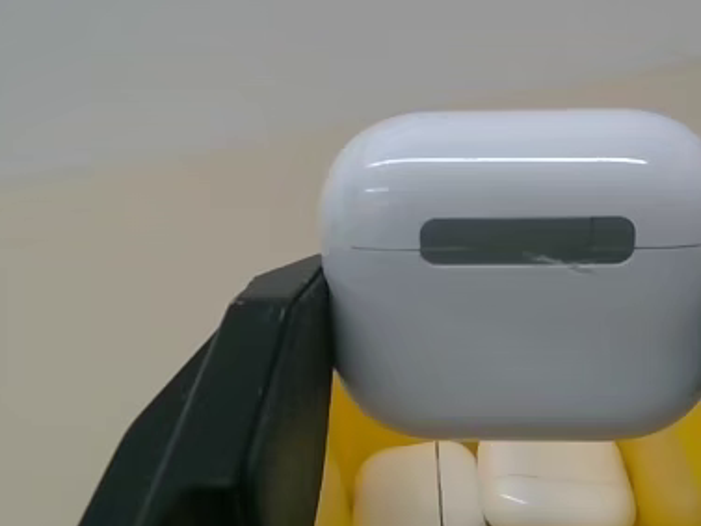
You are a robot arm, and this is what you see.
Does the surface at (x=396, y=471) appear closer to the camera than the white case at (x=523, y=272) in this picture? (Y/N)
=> N.
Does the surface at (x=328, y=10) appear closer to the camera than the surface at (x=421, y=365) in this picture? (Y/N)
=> N.
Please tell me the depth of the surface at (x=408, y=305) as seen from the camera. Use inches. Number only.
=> 3.4
